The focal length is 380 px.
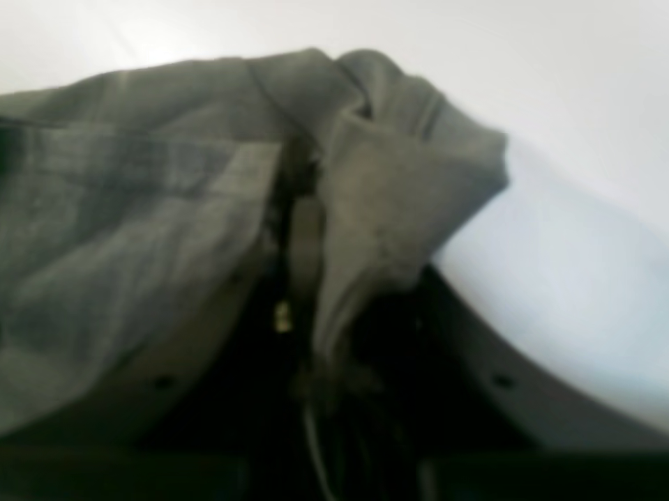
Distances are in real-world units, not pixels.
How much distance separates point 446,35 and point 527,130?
3.8 centimetres

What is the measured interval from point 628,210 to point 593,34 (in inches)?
2.00

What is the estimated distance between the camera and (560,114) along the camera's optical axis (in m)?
0.112

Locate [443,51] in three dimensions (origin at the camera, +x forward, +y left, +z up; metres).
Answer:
(0.117, -0.033, 0.061)

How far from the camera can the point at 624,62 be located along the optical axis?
0.348 feet

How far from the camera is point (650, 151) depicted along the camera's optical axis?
0.354 ft

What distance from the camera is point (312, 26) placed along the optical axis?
0.128 m

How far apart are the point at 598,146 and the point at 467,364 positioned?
0.088 meters

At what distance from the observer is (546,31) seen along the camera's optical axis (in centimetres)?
11.0

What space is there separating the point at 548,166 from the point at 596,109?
0.063 ft

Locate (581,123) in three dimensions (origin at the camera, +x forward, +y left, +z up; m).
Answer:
(0.111, -0.071, 0.037)

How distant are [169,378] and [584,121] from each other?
12.4 centimetres

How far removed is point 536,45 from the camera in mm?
111

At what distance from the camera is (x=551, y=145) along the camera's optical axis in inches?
4.50

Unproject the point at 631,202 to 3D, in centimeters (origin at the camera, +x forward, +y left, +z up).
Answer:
(11.2, -8.6, 1.4)

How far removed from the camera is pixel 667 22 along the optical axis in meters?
0.102

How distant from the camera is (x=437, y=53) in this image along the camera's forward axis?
0.386ft
